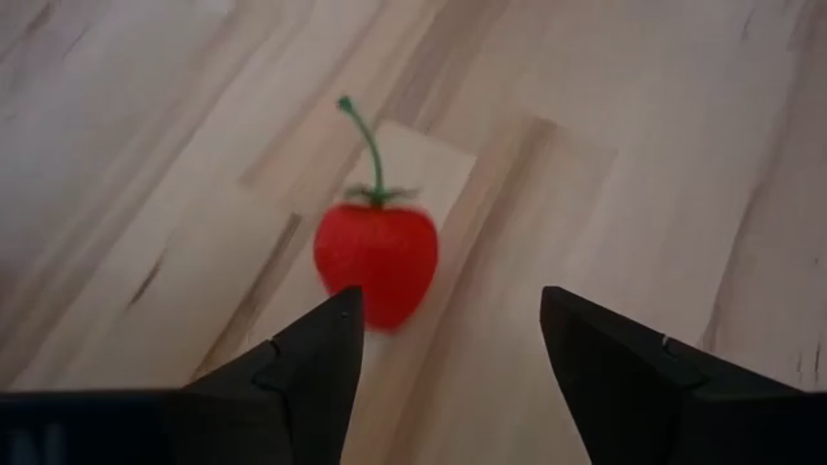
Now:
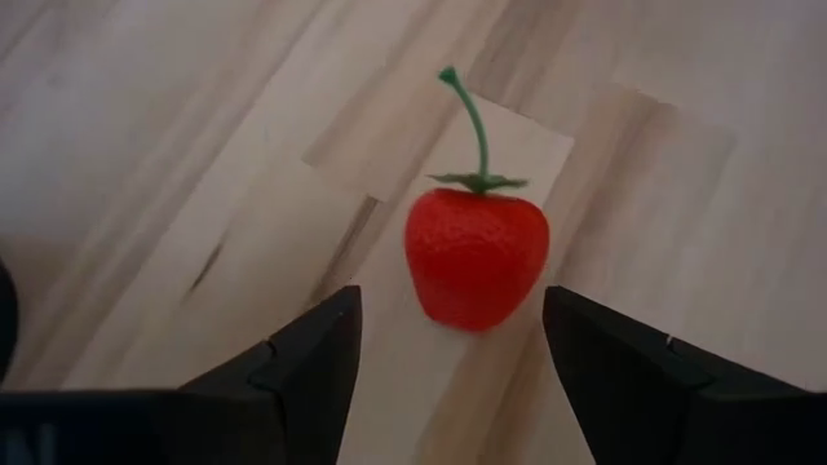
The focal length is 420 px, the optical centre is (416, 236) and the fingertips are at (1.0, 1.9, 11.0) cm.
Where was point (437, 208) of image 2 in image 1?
[341, 221]
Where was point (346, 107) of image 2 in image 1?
[278, 133]
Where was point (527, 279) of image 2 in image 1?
[419, 278]
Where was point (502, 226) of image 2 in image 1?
[396, 234]
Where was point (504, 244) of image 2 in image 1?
[400, 250]
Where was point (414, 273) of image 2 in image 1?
[324, 280]
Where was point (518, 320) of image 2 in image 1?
[426, 318]
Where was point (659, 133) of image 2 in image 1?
[551, 150]
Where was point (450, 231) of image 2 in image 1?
[353, 241]
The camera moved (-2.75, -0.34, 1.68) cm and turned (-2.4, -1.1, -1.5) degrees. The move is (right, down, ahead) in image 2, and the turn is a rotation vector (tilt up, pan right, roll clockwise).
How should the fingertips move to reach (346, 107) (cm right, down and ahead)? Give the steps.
Match in image 1: (278, 133)
Lens distortion: small
Corrected for the turn = (278, 133) rotated by (2.4, 1.1, 1.5) degrees = (288, 111)
Parallax in x = 288 - 346 = -58 px
Pixels from centre = 288 - 416 = -128 px
Depth = (focal length × move right - pixels from centre × move ahead) / parallax = (420 × (-2.75) - (-128) × 1.68) / (-58) = (-1155 - (-215.04)) / (-58) = -939.96 / (-58) = 16.2 cm
Right of the camera = (x - centre x) × depth / focal length = (346 - 416) × 16.2 / 420 = -2.7 cm
Down from the camera = (y - centre y) × depth / focal length = (107 - 236) × 16.2 / 420 = -5.0 cm
From the fingertips = (right, down, depth) - fingertips = (-2.7, -5.0, 16.2) - (1.0, 1.9, 11.0) = (-3.7, -6.9, 5.2) cm
Would closing now pinch that exact spot? no
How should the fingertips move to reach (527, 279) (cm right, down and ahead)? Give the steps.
Match in image 1: (419, 278)
Lens distortion: small
Corrected for the turn = (419, 278) rotated by (2.4, 1.1, 1.5) degrees = (426, 260)
Parallax in x = 426 - 527 = -101 px
Pixels from centre = 426 - 416 = 10 px
Depth = (focal length × move right - pixels from centre × move ahead) / parallax = (420 × (-2.75) - 10 × 1.68) / (-101) = (-1155 - 16.8) / (-101) = -1171.8 / (-101) = 11.6 cm
Right of the camera = (x - centre x) × depth / focal length = (527 - 416) × 11.6 / 420 = 3.1 cm
Down from the camera = (y - centre y) × depth / focal length = (279 - 236) × 11.6 / 420 = 1.2 cm
From the fingertips = (right, down, depth) - fingertips = (3.1, 1.2, 11.6) - (1.0, 1.9, 11.0) = (2.1, -0.7, 0.6) cm
Would closing now pinch that exact spot? maybe
